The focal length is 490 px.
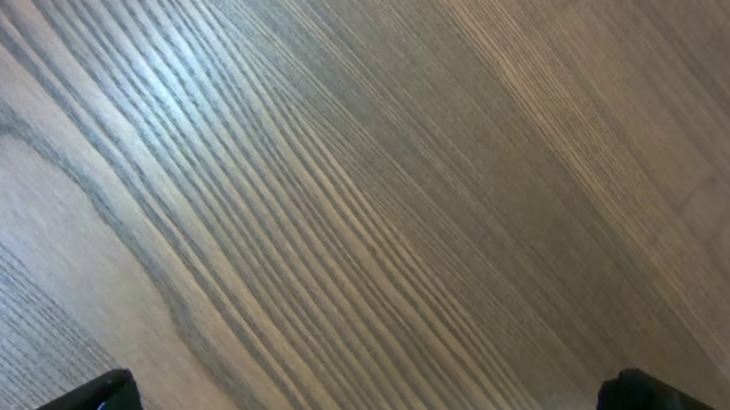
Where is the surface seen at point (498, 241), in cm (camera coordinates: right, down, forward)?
(8.2, 2.3, 29.7)

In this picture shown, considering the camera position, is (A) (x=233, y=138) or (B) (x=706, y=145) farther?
(B) (x=706, y=145)

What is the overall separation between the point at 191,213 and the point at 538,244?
207 mm

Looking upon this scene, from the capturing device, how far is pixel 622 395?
0.089 m

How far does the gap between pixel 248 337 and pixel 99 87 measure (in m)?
0.147

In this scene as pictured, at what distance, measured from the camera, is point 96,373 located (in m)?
0.229

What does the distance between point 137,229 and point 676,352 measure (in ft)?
1.138

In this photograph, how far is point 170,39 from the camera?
0.262 metres

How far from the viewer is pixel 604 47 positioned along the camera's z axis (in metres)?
0.343

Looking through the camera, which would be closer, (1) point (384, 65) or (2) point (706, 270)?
(1) point (384, 65)

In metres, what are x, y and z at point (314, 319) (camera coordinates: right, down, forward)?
(-0.027, 0.062, 0.260)

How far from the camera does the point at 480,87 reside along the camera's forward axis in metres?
0.310

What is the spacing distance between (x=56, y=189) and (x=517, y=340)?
0.862 feet

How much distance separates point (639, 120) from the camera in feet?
1.121

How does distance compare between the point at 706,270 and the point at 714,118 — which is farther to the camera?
the point at 714,118

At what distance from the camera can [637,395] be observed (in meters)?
0.084

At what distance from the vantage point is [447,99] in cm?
30.2

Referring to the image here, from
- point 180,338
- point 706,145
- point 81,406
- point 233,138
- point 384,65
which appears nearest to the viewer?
point 81,406

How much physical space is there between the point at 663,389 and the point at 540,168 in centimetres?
24.8

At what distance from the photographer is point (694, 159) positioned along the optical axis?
13.82 inches

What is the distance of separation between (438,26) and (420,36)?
0.050 ft

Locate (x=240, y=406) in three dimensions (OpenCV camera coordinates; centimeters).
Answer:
(-6.3, 10.2, 24.3)

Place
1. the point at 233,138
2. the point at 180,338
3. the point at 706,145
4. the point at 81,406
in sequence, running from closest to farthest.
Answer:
the point at 81,406 → the point at 180,338 → the point at 233,138 → the point at 706,145
